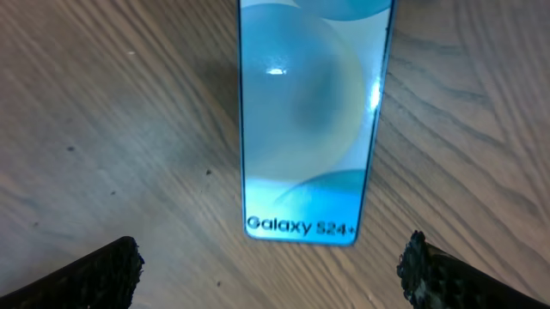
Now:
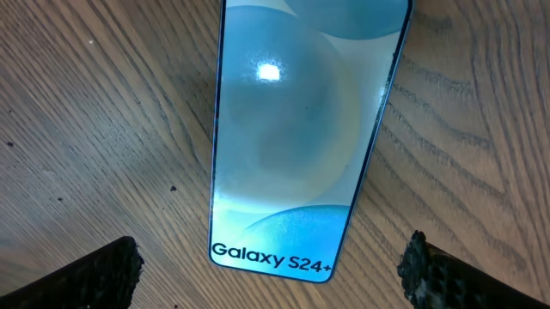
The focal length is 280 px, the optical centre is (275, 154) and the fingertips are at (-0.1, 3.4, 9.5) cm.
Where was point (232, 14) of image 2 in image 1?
[247, 13]
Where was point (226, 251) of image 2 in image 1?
[259, 224]
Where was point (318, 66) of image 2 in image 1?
[322, 49]
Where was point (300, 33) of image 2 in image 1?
[304, 22]
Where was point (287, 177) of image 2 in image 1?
[306, 149]
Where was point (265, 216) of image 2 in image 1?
[291, 187]
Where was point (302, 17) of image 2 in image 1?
[305, 7]
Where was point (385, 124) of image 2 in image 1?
[388, 93]
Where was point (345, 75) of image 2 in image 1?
[346, 53]
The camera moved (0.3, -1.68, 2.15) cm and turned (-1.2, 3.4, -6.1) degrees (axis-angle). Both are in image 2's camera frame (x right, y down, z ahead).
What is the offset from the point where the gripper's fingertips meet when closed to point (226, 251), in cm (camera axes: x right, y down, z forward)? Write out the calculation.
Match in image 1: (259, 224)
Lens distortion: small
With the camera's turn undone = (259, 224) rotated by (1.2, -3.4, 6.1) degrees = (235, 215)
Shift in y = 215 - 251 = -36 px
Pixels from centre = 215 - 154 = 61 px
Depth = (focal length * move down - pixels from centre * move ahead) / shift = (280 * (-1.68) - 61 * 2.15) / (-36) = (-470.4 - 131.15) / (-36) = -601.55 / (-36) = 16.7 cm
Right of the camera = (x - centre x) * depth / focal length = (226 - 275) * 16.7 / 280 = -2.9 cm
Down from the camera = (y - centre y) * depth / focal length = (251 - 154) * 16.7 / 280 = 5.8 cm
From the fingertips = (right, down, depth) - fingertips = (-2.9, 5.8, 16.7) - (-0.1, 3.4, 9.5) = (-2.8, 2.4, 7.2) cm
Between the fingers? no
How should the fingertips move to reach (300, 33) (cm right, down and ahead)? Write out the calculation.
Match in image 1: (304, 22)
Lens distortion: small, but the parallax is too slight for a reliable depth
Depth by eye: about 11.6 cm
Right of the camera = (x - centre x) * depth / focal length = (300 - 275) * 11.6 / 280 = 1.0 cm
Down from the camera = (y - centre y) * depth / focal length = (33 - 154) * 11.6 / 280 = -5.0 cm
From the fingertips = (right, down, depth) - fingertips = (1.0, -5.0, 11.6) - (-0.1, 3.4, 9.5) = (1.1, -8.4, 2.1) cm
Between the fingers? no
